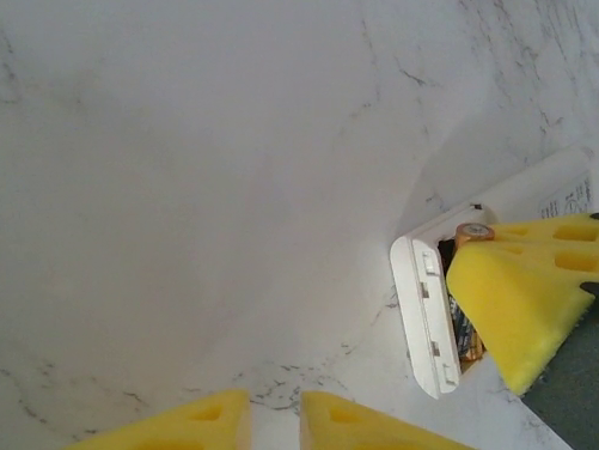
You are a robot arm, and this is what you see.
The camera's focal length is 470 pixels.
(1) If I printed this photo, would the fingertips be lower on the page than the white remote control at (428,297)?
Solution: Yes
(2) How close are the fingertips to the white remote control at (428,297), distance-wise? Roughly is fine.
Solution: Approximately 7 cm
